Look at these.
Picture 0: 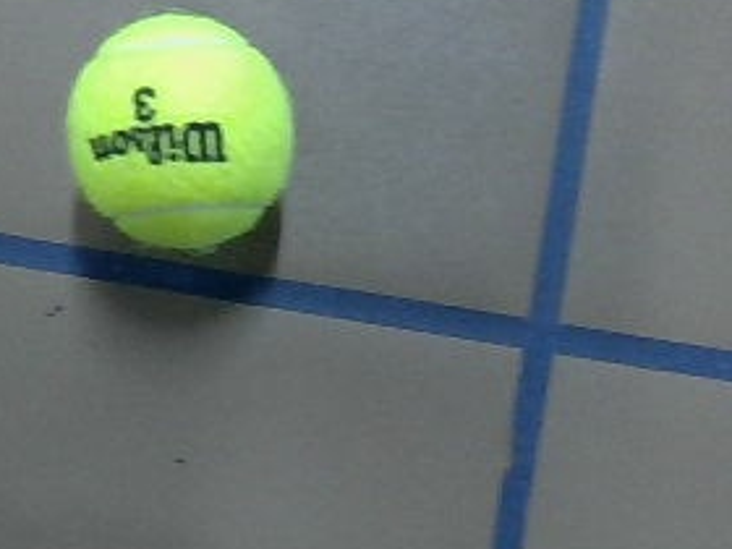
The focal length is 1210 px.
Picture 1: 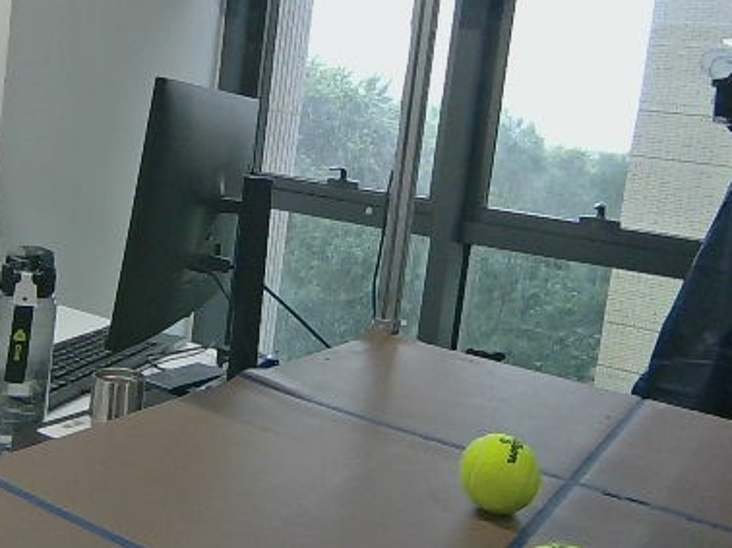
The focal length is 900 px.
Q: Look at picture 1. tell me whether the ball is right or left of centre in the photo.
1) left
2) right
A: 2
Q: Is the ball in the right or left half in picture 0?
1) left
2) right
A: 1
